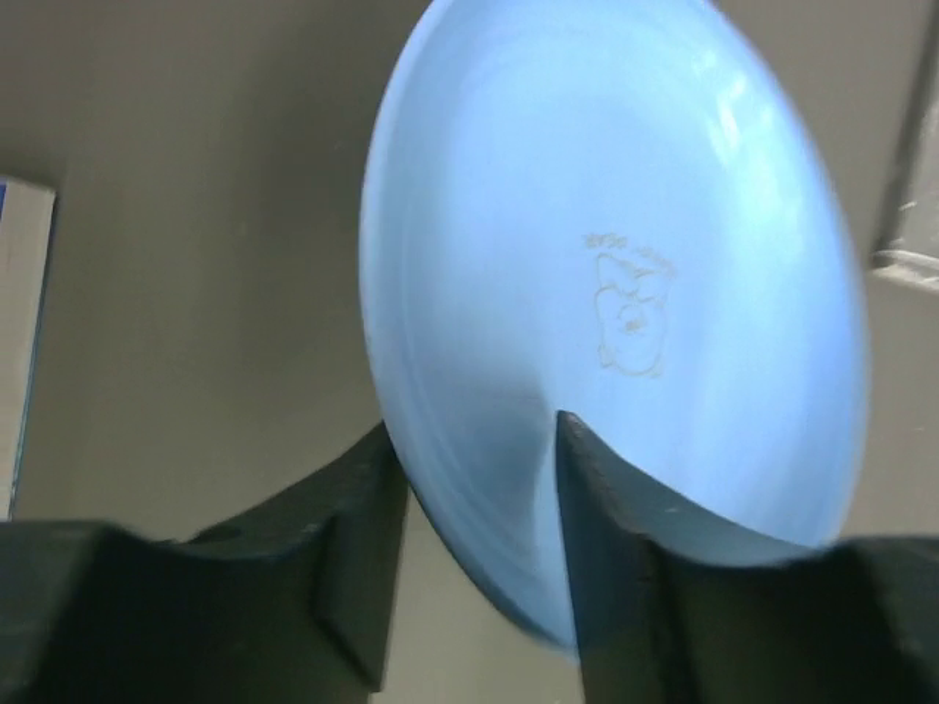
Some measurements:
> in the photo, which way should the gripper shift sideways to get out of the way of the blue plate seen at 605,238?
left
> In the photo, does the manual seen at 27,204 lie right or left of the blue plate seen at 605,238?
left
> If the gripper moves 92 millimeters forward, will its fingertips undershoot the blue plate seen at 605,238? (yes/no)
No
